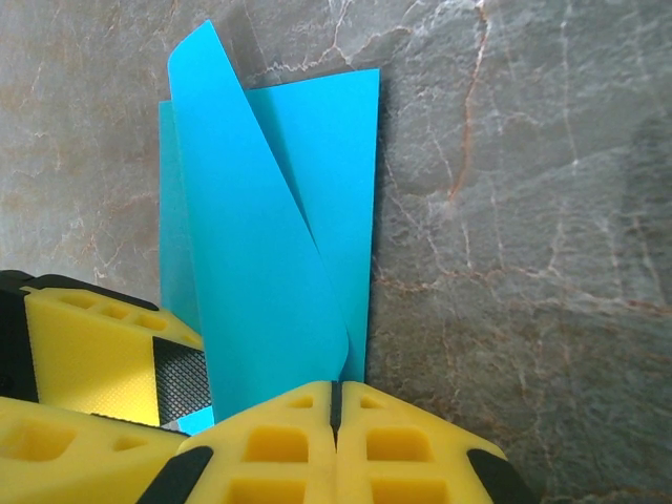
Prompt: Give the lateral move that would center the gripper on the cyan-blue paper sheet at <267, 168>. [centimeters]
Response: I'd say 1.8cm left.

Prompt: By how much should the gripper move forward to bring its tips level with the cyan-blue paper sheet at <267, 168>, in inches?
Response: Close to 1.2in.

